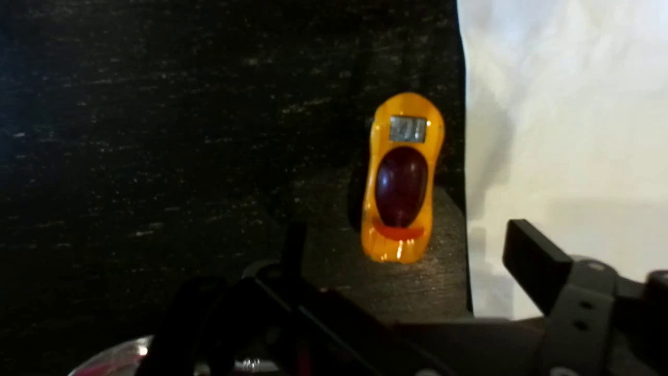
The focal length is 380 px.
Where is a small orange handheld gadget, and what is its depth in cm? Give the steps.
Position in the image: (409, 126)
Opposite edges: (390, 261), (412, 93)
Size in pixels = √((412 - 390)² + (261 - 93)²) = 169 px
Physical size ≈ 7.1 cm
Distance = focal length × physical size / size in pixels = 380 × 7.1 / 169 = 16.0 cm
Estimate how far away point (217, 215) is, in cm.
17.8
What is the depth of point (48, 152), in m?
0.168
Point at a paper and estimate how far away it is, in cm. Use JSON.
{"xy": [567, 56], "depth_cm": 16.3}
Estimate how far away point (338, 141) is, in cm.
17.0
